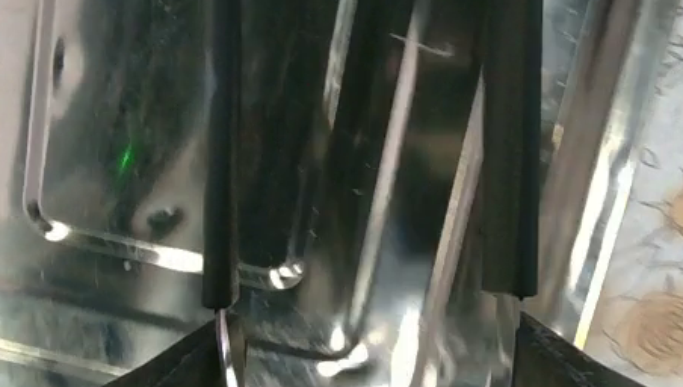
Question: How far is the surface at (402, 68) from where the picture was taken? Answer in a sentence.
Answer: Looking through the camera, the surface at (402, 68) is about 0.188 m away.

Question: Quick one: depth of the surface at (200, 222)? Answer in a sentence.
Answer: The surface at (200, 222) has a depth from the camera of 0.202 m.

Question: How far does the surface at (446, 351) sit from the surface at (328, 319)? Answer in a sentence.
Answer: The Euclidean distance from the surface at (328, 319) to the surface at (446, 351) measures 0.038 m.

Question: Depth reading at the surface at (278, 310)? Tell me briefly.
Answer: The camera depth at the surface at (278, 310) is 0.203 m.

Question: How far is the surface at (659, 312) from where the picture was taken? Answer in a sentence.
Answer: The distance from the camera to the surface at (659, 312) is 0.189 m.

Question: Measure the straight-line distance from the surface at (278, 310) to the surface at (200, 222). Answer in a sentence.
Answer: The distance from the surface at (278, 310) to the surface at (200, 222) is 0.036 m.

